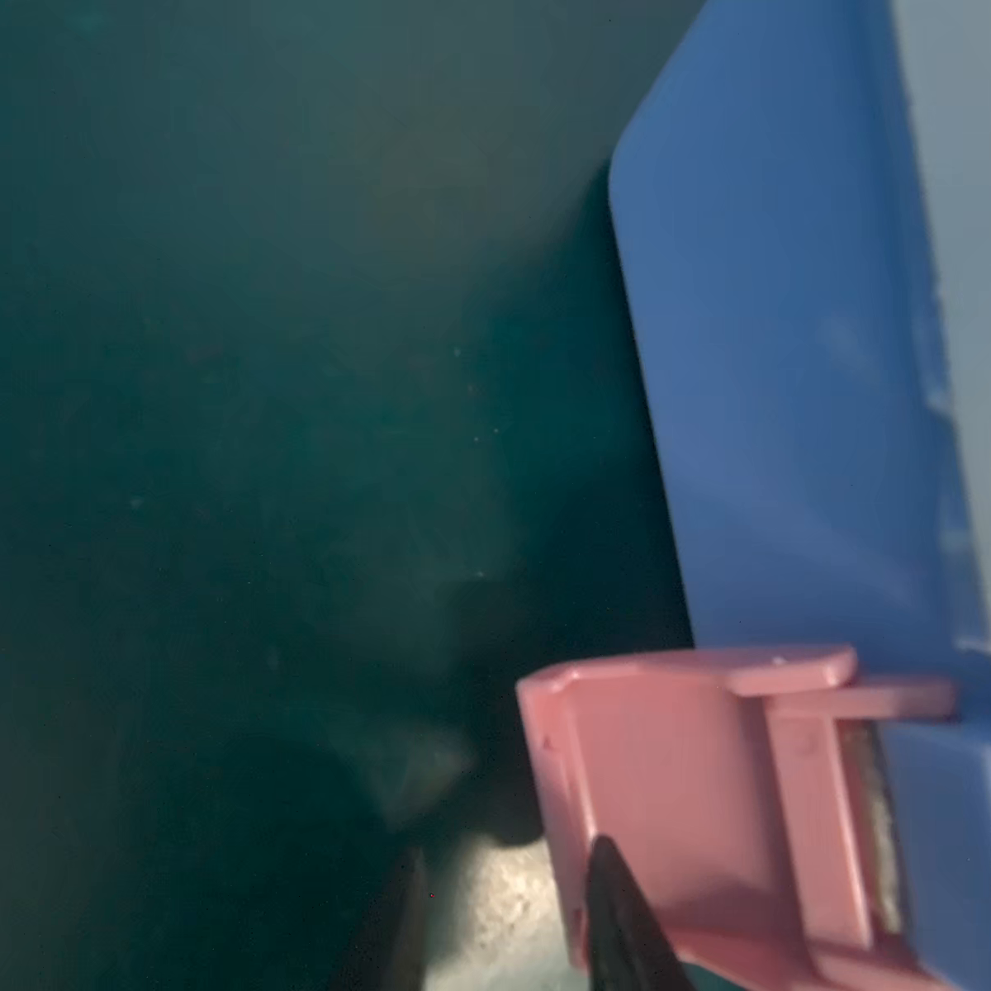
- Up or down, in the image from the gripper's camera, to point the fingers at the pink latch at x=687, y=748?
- Up.
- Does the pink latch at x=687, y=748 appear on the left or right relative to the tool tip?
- Going by the photo, right.
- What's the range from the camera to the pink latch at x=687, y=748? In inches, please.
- 3.5 inches, roughly.
